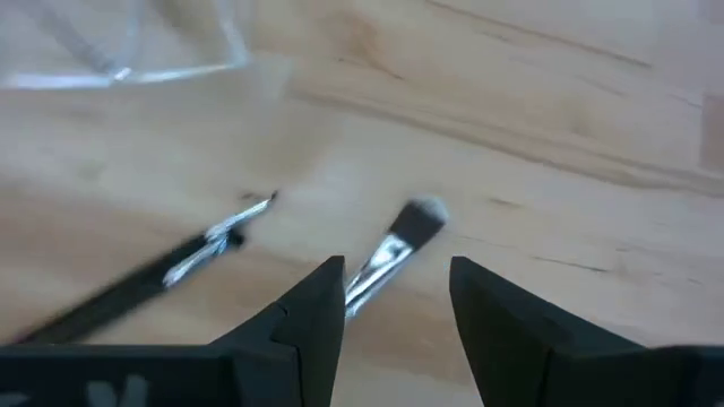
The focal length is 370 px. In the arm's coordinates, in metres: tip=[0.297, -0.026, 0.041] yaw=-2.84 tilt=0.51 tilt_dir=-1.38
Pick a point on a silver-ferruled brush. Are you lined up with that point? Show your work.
Silver-ferruled brush: pixel (396, 247)
Spot straight below the gripper: (378, 264)
Error right in the picture: about 0.009 m
Error up in the picture: about 0.008 m
Picture right, in the arm's axes = (cos(yaw), sin(yaw)) = (cos(-2.84), sin(-2.84)) = (-0.955, -0.297)
Picture up, in the arm's axes = (-sin(yaw), cos(yaw)) = (0.297, -0.955)
Move = error right * picture right + error up * picture up = 0.009 * (-0.955, -0.297) + 0.008 * (0.297, -0.955) = (-0.006, -0.010) m
Target = tip + move = (0.297, -0.026) + (-0.006, -0.010) = (0.291, -0.036) m
Length of the move = sqrt((-0.006)^2 + (-0.010)^2) = 0.012 m
Lined up (within 0.02 m)? 0.012 < 0.02, so yes
